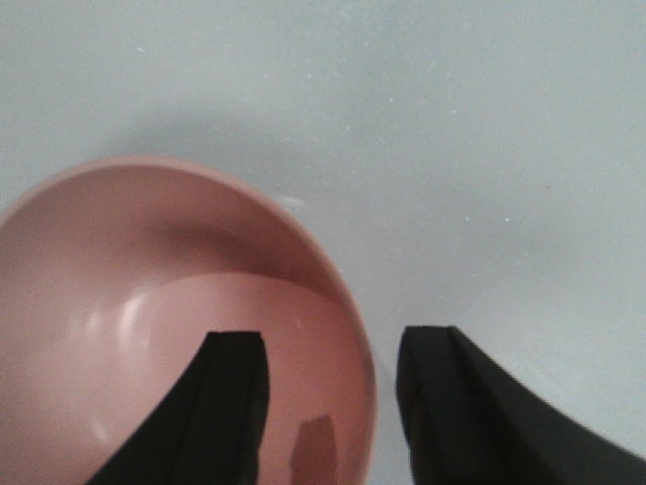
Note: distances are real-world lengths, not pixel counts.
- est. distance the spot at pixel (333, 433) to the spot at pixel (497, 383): 10cm
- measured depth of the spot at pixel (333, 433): 17cm
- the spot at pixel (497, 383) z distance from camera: 8cm
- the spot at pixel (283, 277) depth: 18cm
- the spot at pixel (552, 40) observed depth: 18cm
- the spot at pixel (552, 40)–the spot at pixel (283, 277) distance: 13cm
